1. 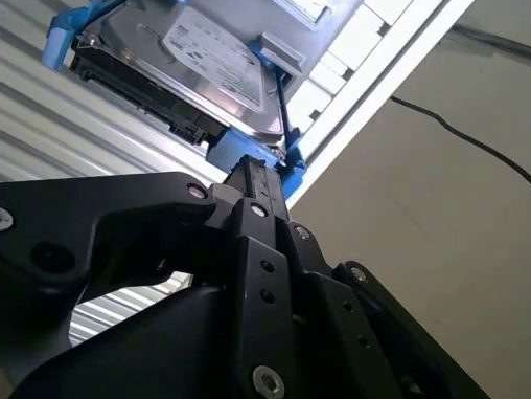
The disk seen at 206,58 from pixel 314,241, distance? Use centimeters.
13.1 centimeters
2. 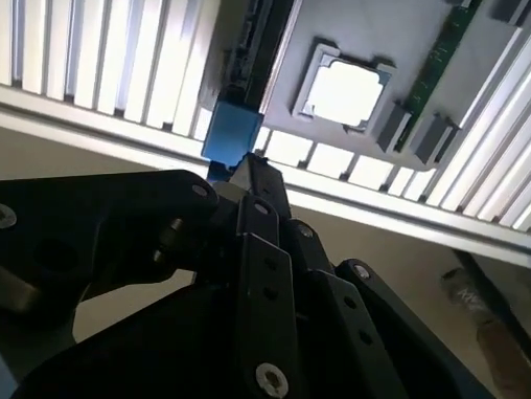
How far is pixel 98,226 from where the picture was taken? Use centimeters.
7.9 centimeters
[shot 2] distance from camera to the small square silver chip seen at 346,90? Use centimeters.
30.8 centimeters
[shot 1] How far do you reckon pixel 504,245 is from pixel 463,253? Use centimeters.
14.0 centimeters
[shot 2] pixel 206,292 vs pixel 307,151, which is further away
pixel 307,151
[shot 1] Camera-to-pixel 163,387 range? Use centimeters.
6.0 centimeters
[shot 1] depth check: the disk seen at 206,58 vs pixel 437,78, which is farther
pixel 437,78
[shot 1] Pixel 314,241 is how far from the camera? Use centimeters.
12.2 centimeters
